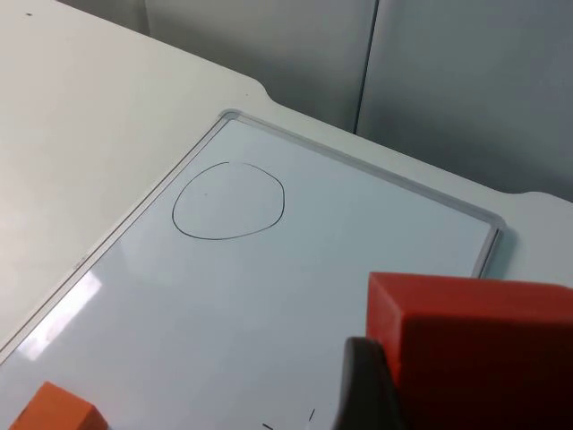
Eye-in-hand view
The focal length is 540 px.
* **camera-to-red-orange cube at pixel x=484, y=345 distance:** 0.095 m.
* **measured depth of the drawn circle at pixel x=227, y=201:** 0.652 m.
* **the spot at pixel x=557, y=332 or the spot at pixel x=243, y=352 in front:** The spot at pixel x=557, y=332.
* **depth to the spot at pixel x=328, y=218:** 0.641 m.
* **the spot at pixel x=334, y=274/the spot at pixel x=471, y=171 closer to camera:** The spot at pixel x=334, y=274.
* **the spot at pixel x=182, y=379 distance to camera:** 0.516 m.
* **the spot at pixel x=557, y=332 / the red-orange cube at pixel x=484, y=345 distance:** 0.012 m.
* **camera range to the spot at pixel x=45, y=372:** 0.517 m.
